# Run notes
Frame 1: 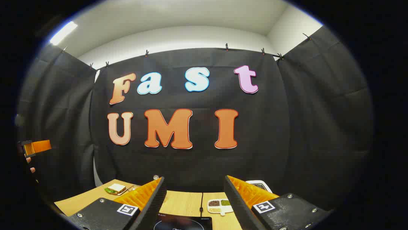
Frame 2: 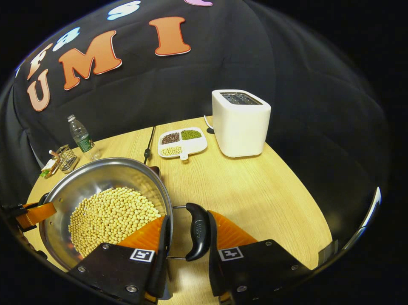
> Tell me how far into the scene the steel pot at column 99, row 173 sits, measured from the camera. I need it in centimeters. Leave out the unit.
20.0
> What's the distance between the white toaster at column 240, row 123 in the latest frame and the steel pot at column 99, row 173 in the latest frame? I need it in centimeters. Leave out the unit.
30.7
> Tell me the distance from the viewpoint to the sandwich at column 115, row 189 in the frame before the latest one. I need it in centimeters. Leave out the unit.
46.2
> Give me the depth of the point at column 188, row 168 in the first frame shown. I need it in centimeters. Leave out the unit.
75.3
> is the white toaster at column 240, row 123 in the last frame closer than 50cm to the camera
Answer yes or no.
yes
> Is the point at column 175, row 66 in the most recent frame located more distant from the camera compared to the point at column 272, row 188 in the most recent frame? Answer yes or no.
yes
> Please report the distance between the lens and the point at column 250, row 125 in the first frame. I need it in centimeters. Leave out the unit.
81.0
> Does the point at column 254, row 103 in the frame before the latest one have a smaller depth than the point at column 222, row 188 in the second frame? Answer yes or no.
no
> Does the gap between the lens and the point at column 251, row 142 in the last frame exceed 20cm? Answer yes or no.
yes
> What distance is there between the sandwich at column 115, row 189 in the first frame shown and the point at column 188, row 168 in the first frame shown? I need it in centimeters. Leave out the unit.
54.4
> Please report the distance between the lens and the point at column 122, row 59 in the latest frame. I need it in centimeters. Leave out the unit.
36.6
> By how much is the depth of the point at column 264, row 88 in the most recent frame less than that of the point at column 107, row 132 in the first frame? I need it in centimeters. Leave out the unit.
18.3
